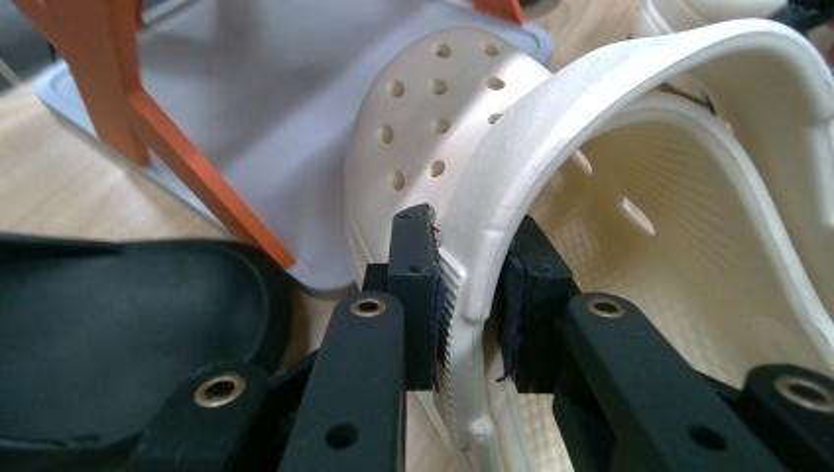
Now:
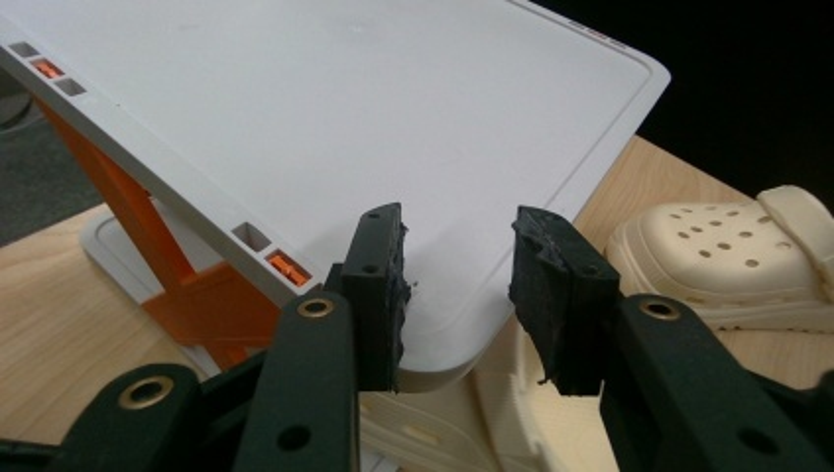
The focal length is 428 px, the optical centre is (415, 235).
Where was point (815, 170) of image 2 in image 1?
out of view
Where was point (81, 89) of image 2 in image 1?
out of view
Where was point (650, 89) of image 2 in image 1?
out of view
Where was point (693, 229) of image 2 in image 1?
out of view
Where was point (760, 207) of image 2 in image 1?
out of view
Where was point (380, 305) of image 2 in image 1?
on the gripper
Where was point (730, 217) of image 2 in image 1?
out of view
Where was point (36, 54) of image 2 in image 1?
out of view
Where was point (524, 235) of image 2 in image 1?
on the gripper
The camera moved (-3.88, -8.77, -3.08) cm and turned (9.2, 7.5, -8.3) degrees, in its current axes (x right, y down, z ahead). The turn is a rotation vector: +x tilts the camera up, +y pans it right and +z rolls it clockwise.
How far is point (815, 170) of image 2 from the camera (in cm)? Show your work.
Same point in image 1: out of view, so can't triangulate
Estimated depth ≈ 63.5 cm
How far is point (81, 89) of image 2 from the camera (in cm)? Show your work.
Same point in image 1: out of view, so can't triangulate
Estimated depth ≈ 13.1 cm
